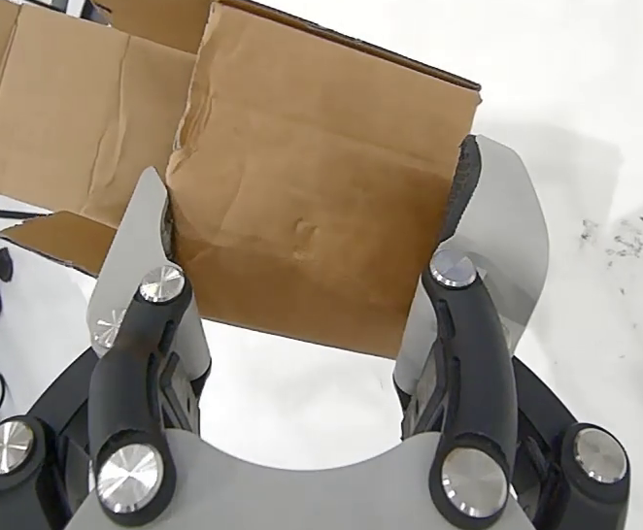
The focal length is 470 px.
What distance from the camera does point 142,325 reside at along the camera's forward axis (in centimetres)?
8.3

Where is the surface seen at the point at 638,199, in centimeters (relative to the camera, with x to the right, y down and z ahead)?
(12.9, -2.4, 18.7)

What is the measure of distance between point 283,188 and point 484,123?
0.526ft

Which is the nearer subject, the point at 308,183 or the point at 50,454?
the point at 50,454

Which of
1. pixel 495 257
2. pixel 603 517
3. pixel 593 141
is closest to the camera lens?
pixel 603 517

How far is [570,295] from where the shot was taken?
207mm

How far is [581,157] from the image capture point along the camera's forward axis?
200 millimetres

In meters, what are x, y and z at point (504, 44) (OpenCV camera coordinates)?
(0.091, -0.109, 0.220)

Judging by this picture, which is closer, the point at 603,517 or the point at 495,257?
the point at 603,517

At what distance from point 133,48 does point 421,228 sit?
106 millimetres

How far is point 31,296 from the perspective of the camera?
233.1 centimetres

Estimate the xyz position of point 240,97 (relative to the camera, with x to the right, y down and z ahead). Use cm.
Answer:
(-2.0, -3.7, 10.2)

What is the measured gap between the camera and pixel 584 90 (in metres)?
0.197

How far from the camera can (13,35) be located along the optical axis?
0.141m

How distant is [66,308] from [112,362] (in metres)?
2.306

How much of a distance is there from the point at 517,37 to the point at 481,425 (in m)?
0.212

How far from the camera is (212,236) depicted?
0.367 feet

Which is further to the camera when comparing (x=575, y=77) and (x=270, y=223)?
(x=575, y=77)

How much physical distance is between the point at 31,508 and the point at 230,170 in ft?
0.220

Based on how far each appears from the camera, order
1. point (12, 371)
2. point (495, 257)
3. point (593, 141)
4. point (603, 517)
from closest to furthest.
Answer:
point (603, 517), point (495, 257), point (593, 141), point (12, 371)

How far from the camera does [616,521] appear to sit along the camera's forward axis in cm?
7.0

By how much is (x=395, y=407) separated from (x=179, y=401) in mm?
198

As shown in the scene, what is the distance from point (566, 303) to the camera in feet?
0.683
